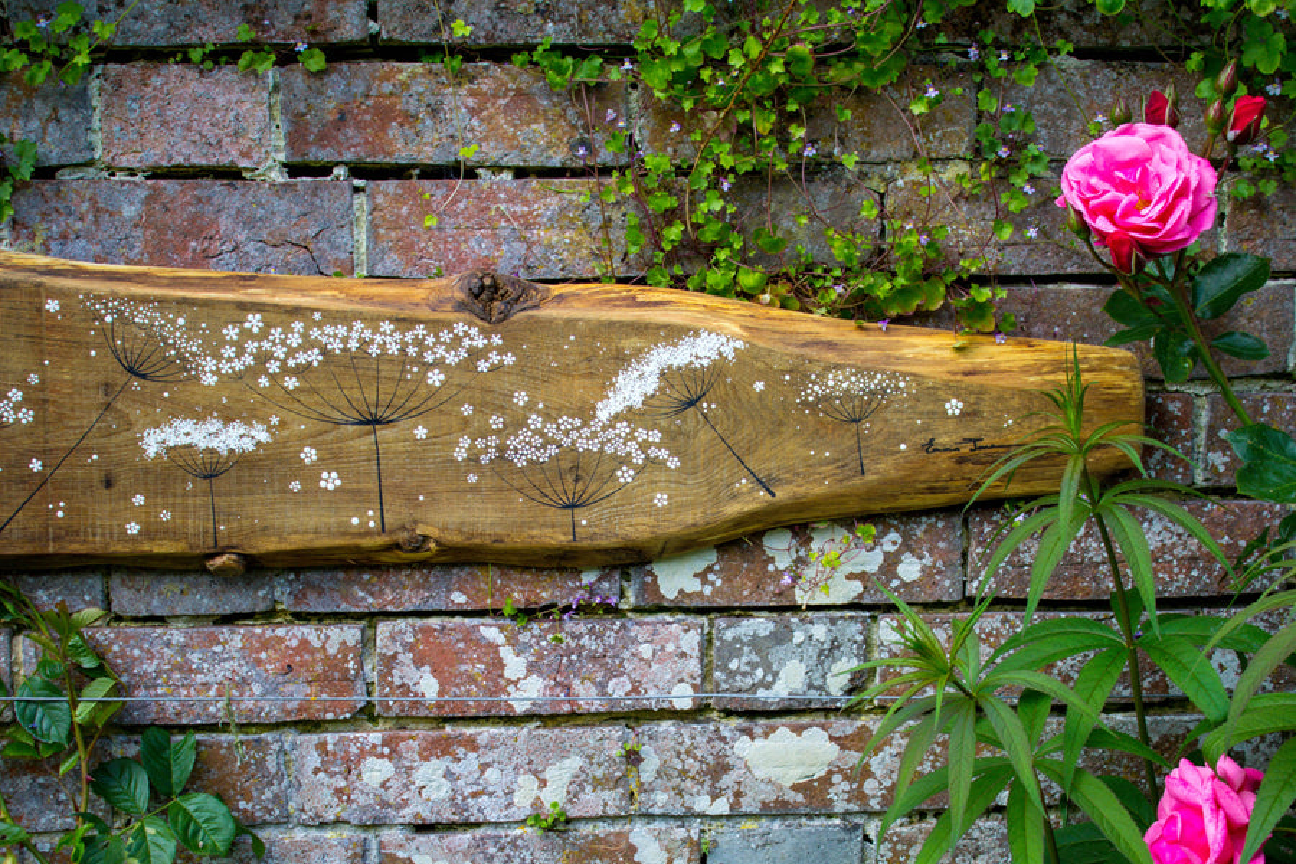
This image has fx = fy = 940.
Can I get the width of the pink rose bloom at (1141, 190) (cm)? Roughly is fine. Answer in JSON.
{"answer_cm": 9}
Distance from the wood knot at (497, 295) to the weathered red brick at (441, 115) (cm)? Roughly is fine. Answer in JSON.
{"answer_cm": 13}
Which sits in front relative to the camera, the pink rose bloom at (1141, 190) or the wood knot at (497, 295)? Answer in JSON.
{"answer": "pink rose bloom"}
Could you estimate how far the weathered red brick at (441, 115) is from the camera (cm)? Roughly is fine. Answer in JSON.
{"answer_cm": 63}
If you measured the longest edge of the weathered red brick at (441, 115) and of the wood knot at (497, 295), which would be greater? Answer in JSON.
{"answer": "weathered red brick"}
